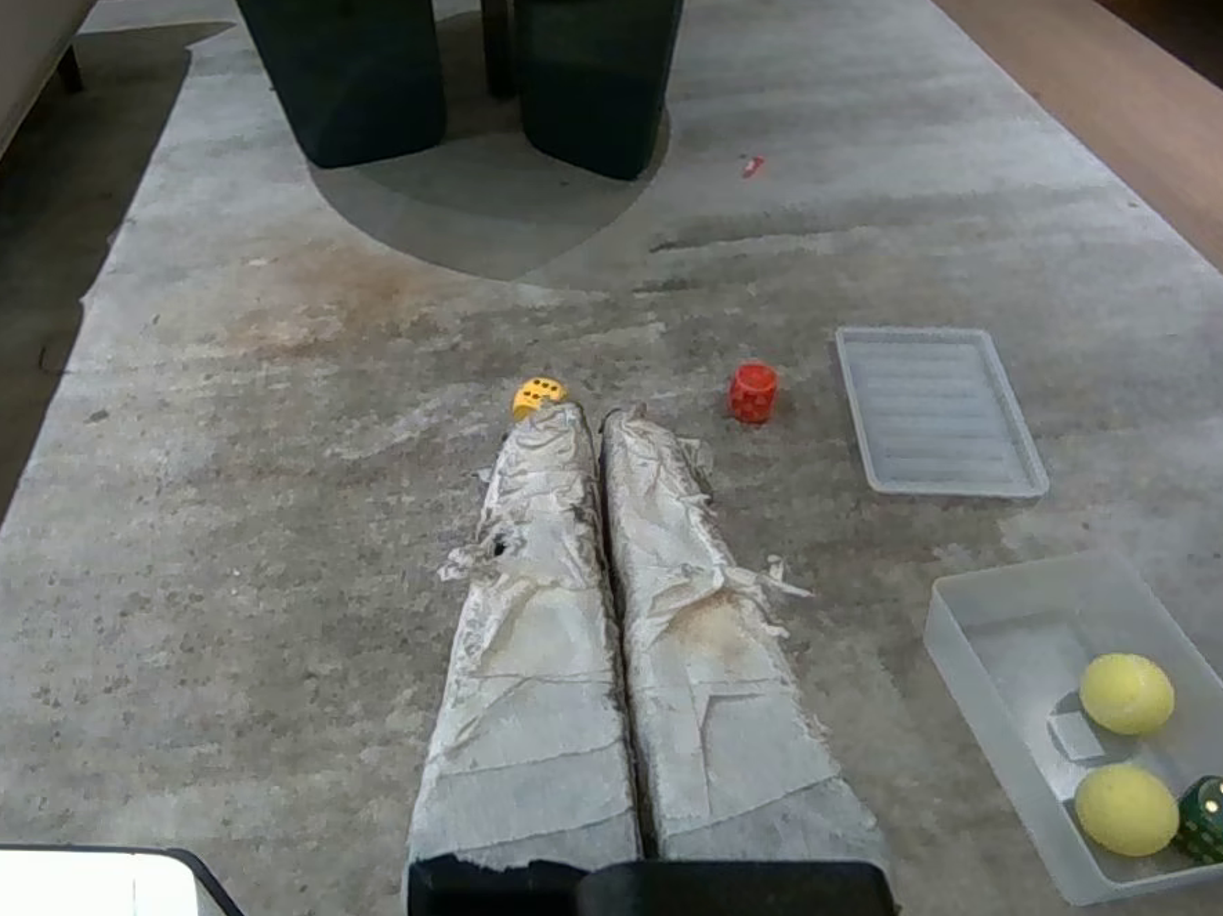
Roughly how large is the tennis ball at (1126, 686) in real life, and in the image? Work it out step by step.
Actual size: about 6.5 cm
Edge pixels: (1126, 654), (1126, 734)
Size in pixels = 734 - 654 = 80 px
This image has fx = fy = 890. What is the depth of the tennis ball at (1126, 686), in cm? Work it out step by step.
Distance from the camera = focal length * actual size / size in pixels = 890 * 6.5 / 80 = 72.3 cm
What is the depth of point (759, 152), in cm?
142.2
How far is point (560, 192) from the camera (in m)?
1.372
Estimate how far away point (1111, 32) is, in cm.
165.8
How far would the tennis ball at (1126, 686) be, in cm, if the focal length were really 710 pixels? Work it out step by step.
Distance from the camera = focal length * actual size / size in pixels = 710 * 6.5 / 80 = 57.7 cm
